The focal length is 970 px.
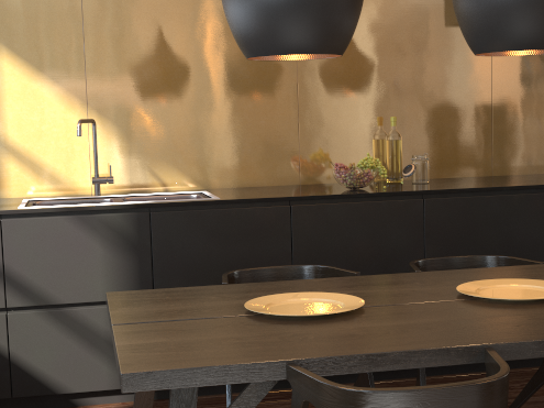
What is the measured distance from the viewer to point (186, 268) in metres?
4.29

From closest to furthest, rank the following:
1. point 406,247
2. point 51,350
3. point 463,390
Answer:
point 463,390 → point 51,350 → point 406,247

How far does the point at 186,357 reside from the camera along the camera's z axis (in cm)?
232

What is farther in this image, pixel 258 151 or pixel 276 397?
pixel 258 151

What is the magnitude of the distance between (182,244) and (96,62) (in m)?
1.14

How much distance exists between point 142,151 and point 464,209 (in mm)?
1622

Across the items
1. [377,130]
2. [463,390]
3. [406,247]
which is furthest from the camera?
[377,130]

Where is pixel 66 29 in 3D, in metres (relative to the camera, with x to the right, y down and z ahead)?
(-1.01, -0.86, 4.79)

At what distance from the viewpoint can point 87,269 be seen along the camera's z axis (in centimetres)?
420

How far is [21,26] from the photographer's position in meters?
4.74

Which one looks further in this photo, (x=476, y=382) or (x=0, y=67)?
(x=0, y=67)

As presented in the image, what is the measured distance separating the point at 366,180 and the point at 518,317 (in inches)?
78.1

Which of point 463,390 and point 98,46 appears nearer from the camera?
point 463,390

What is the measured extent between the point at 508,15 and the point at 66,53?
2.65 metres

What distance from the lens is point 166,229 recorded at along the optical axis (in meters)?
4.25

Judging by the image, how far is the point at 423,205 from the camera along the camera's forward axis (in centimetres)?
449

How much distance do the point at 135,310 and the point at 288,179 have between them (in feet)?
7.39

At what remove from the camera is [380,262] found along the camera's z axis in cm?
446

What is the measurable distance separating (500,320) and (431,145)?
2671mm

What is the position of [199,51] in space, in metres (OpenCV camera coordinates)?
(-0.37, -0.77, 4.92)

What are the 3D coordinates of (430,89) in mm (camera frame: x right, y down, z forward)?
(841, -606, 5178)

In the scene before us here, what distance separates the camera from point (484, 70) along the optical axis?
206 inches

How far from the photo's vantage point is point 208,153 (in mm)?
4971
